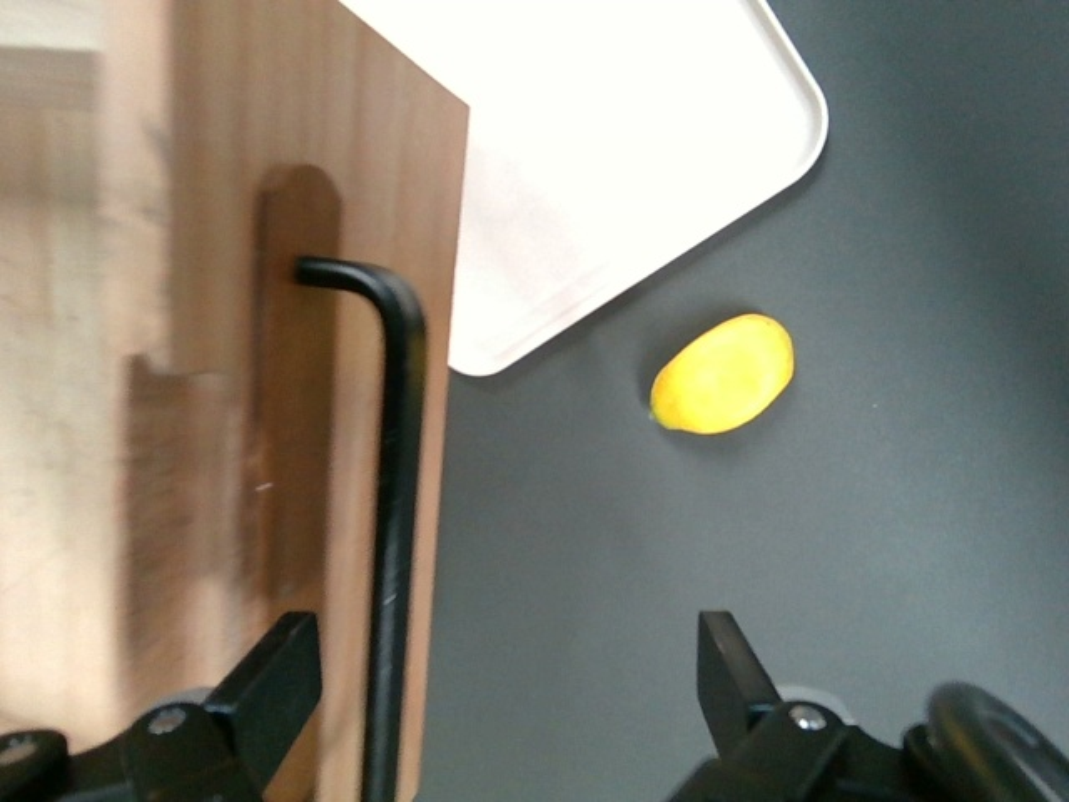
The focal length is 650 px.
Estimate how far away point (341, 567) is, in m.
0.19
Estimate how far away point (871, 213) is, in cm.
34.7
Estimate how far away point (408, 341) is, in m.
0.14
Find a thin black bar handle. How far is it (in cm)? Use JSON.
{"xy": [385, 288], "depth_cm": 14.3}
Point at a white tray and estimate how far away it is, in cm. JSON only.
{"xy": [637, 124], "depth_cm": 37.1}
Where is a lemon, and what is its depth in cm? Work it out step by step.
Pixel: (732, 371)
Opposite edges: (666, 425), (786, 329)
Span in pixels = √((786 − 666)² + (425 − 329)²) = 154 px
Actual span ≈ 8.2 cm
Depth = focal length × actual span ÷ span in pixels = 650 × 8.2 ÷ 154 = 34.6 cm
